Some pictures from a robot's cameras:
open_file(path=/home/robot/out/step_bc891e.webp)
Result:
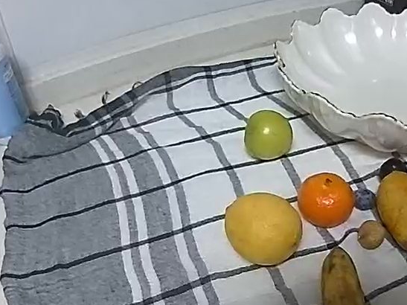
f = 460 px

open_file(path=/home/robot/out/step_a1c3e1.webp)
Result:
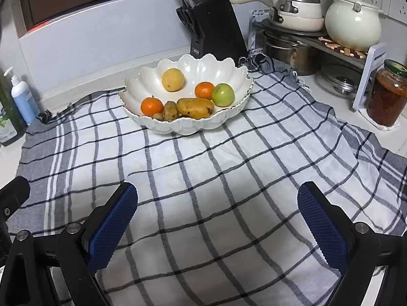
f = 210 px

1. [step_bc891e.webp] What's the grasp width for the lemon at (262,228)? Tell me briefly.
5.9 centimetres or so.
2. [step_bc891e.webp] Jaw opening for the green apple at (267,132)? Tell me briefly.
Around 4.8 centimetres across.
